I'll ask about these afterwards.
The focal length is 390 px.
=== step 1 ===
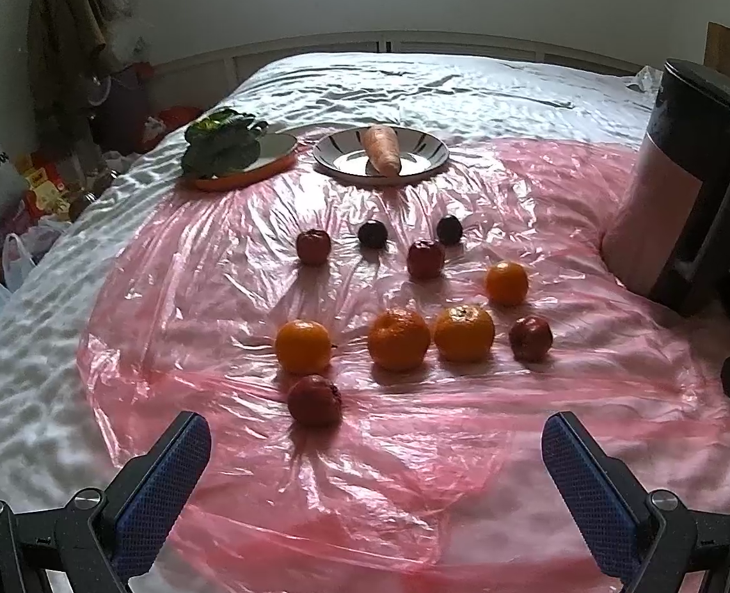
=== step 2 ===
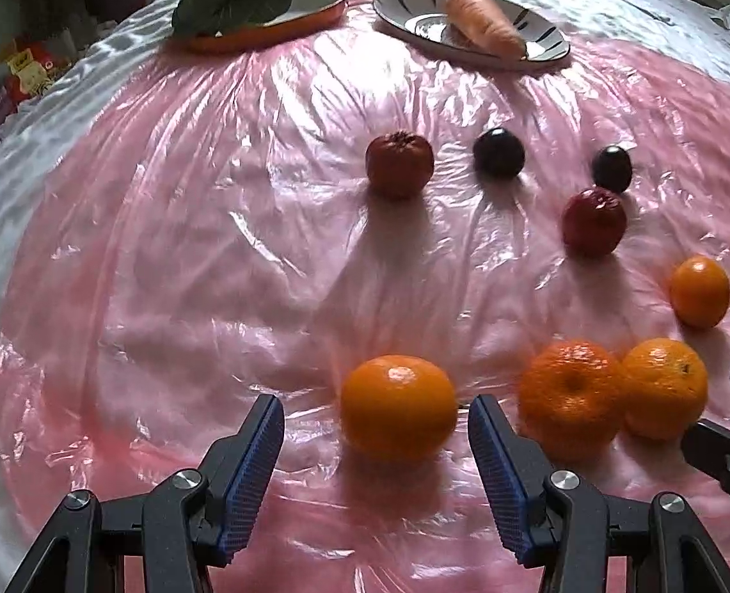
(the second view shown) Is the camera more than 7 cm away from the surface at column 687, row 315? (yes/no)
yes
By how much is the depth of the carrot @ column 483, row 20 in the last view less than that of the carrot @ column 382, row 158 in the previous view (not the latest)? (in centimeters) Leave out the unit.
19.9
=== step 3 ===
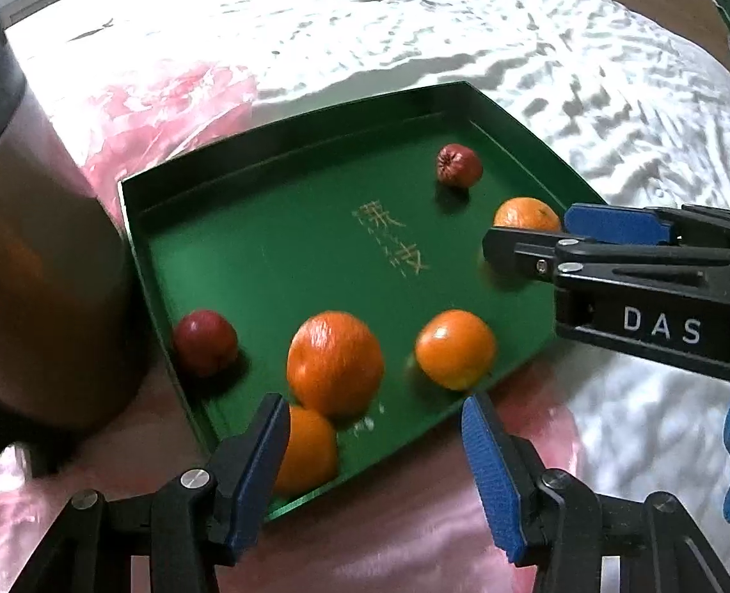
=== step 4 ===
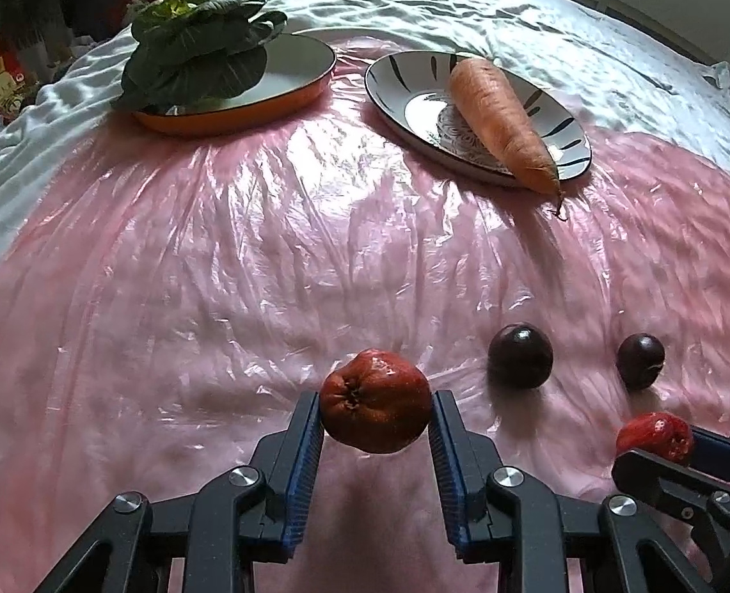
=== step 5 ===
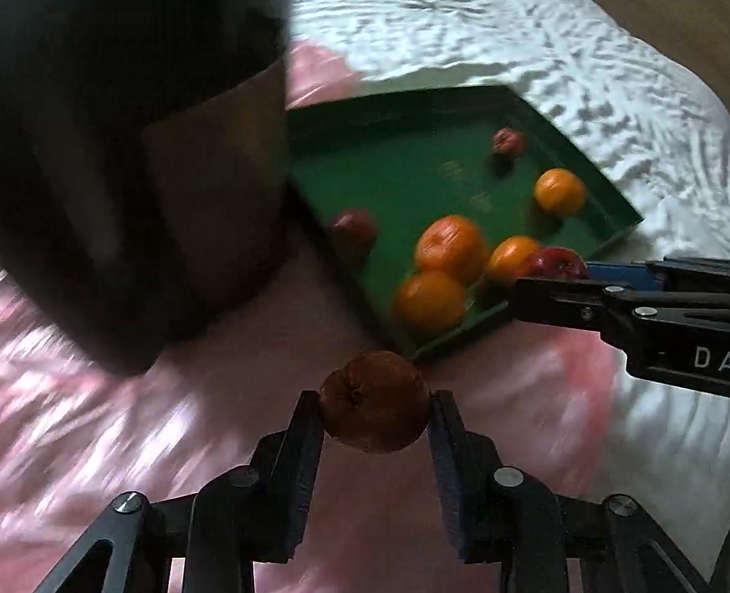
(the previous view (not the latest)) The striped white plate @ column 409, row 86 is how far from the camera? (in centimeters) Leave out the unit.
30.6
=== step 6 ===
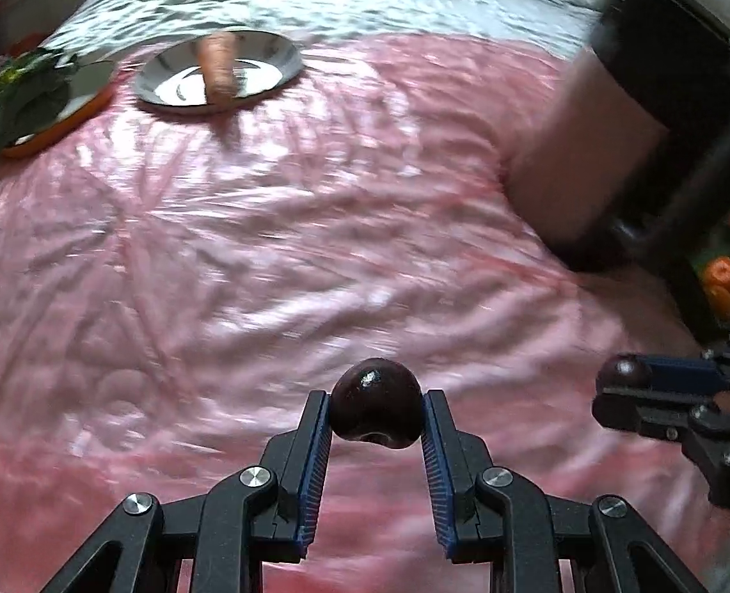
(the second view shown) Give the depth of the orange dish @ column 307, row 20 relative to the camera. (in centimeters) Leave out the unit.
26.6
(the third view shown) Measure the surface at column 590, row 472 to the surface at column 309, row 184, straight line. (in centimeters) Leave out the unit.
24.2
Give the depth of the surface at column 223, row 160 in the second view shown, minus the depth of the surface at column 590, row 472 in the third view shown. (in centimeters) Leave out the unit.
2.8
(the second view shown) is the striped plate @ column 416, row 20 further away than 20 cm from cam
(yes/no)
yes
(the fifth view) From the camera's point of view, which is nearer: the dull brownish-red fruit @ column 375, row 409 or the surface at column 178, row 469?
dull brownish-red fruit @ column 375, row 409
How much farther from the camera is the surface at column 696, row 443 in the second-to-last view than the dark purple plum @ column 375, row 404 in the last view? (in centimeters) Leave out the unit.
8.5
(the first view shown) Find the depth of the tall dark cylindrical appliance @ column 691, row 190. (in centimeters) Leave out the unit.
23.1
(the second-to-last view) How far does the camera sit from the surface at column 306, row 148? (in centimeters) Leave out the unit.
30.2
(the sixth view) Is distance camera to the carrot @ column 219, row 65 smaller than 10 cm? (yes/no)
no
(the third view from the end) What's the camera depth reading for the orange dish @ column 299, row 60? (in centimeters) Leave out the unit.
27.7
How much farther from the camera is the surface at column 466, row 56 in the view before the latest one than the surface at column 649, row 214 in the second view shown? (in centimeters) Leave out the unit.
27.5
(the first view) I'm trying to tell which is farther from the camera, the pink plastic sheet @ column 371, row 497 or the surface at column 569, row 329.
surface at column 569, row 329
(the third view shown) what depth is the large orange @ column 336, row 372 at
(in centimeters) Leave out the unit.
15.7
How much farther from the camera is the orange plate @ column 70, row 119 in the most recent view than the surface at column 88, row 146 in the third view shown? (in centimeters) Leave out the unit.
6.2
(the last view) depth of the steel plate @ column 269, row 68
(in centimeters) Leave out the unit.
37.6
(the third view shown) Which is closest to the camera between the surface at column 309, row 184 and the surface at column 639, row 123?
surface at column 309, row 184
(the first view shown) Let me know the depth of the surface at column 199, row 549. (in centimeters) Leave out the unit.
16.1
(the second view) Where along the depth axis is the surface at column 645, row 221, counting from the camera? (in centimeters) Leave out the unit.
18.0
